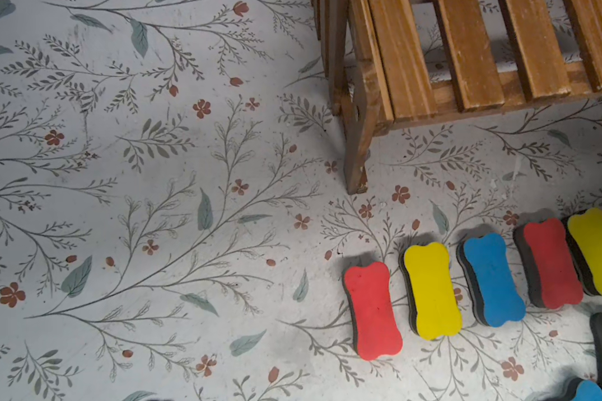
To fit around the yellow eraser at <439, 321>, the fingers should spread 35 mm.
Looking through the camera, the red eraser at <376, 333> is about 297 mm away.
